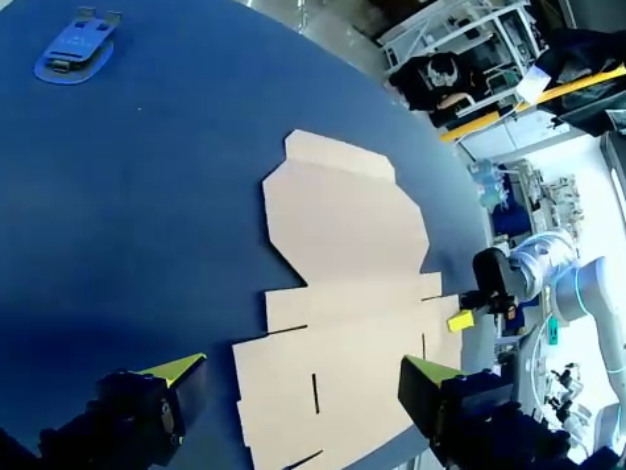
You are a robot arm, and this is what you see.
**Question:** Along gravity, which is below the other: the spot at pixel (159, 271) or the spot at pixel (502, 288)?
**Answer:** the spot at pixel (159, 271)

